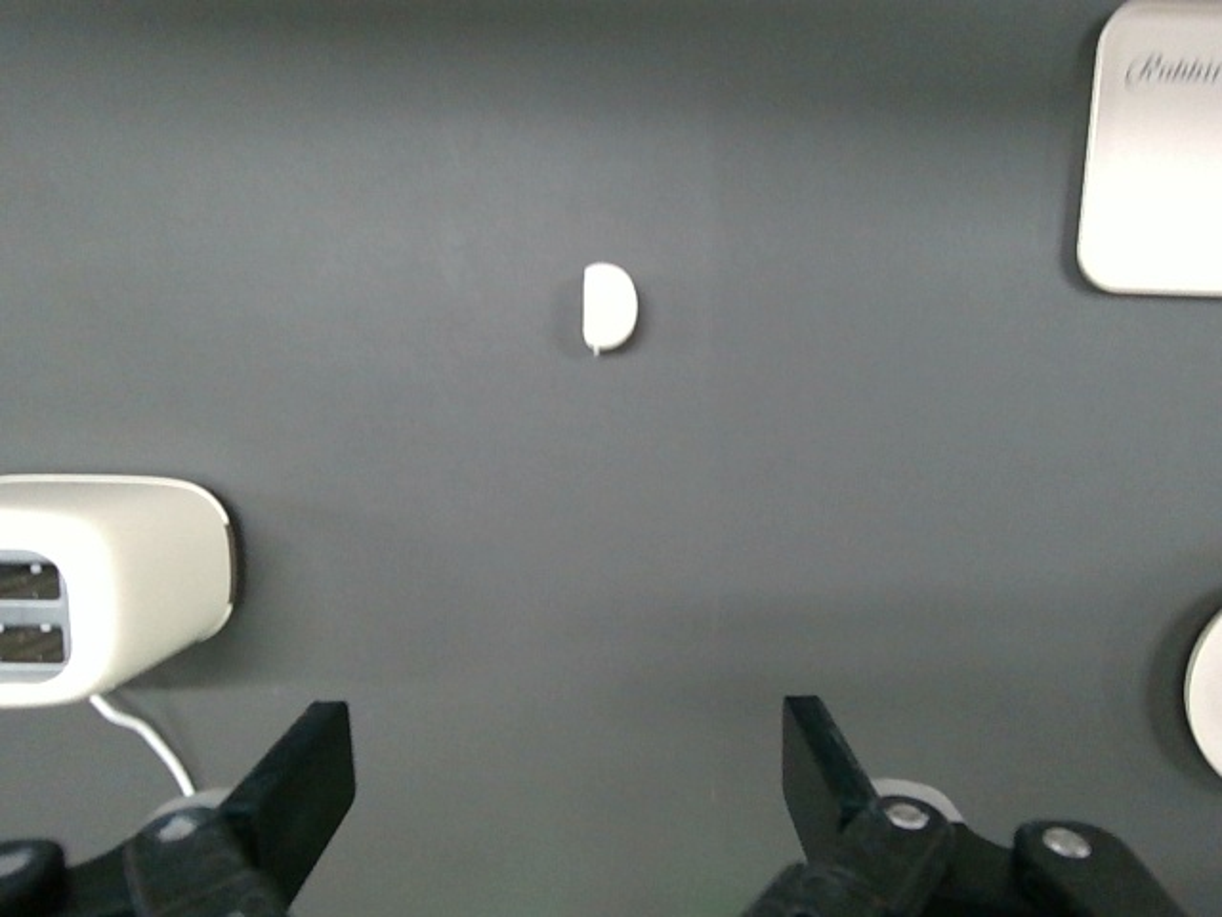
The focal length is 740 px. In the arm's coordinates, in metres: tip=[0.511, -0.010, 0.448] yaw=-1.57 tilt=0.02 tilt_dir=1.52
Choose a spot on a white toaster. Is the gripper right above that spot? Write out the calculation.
White toaster: pixel (105, 583)
Going straight down, the gripper lands at: (615, 493)
Offset right in the image ≈ -0.326 m
Offset up in the image ≈ -0.035 m
Image right, in the arm's axes = (cos(yaw), sin(yaw)) = (cos(-1.57), sin(-1.57)) = (0.001, -1.000)
Image up, in the arm's axes = (-sin(yaw), cos(yaw)) = (1.000, 0.001)
Move = offset right × image right + offset up × image up = -0.326 × (0.001, -1.000) + (-0.035) × (1.000, 0.001) = (-0.035, 0.326) m
Goal = tip + move = (0.511, -0.010) + (-0.035, 0.326) = (0.476, 0.316) m
Distance to move = √((-0.035)² + 0.326²) = 0.328 m
Lined up (within 0.02 m)? 0.328 ≥ 0.02, so no
